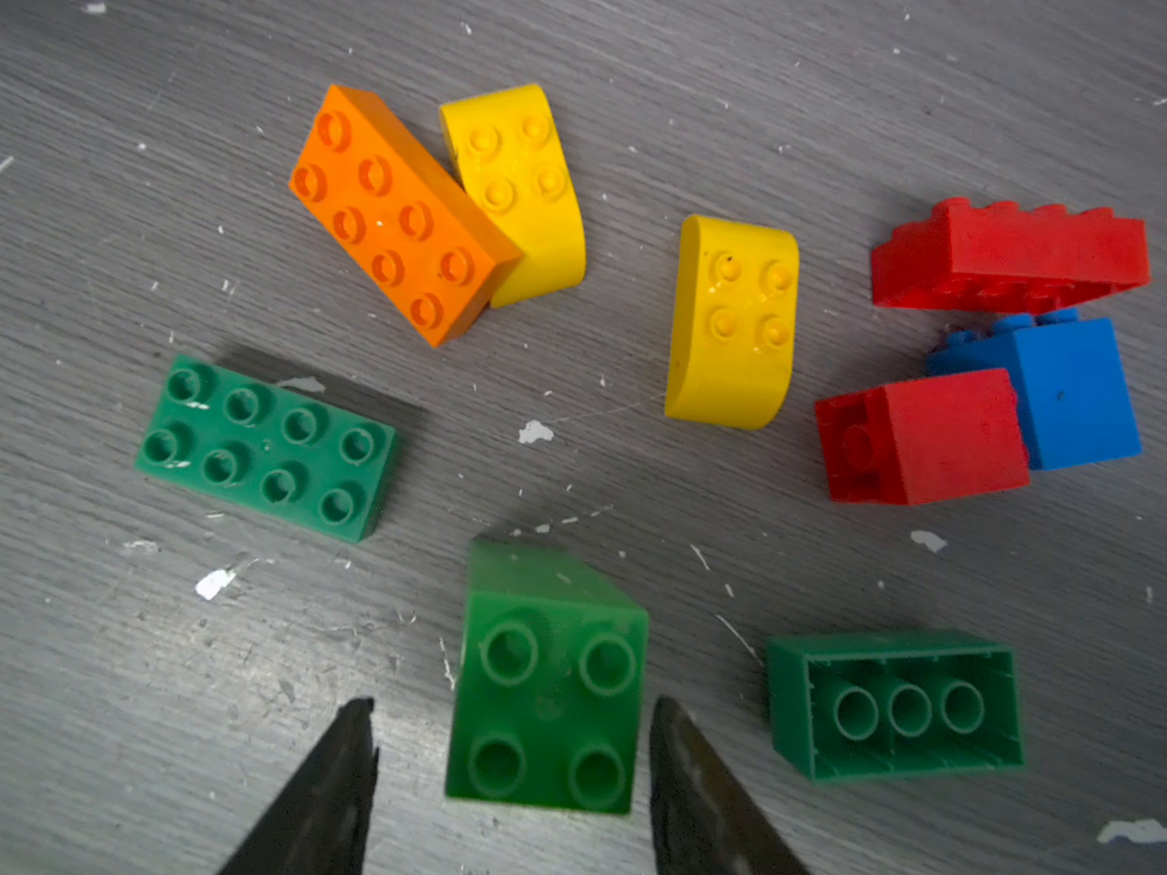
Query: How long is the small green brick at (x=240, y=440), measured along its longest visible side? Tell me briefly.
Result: around 64 mm
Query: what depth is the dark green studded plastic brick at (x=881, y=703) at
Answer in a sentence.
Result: It's roughly 148 mm from the lens.
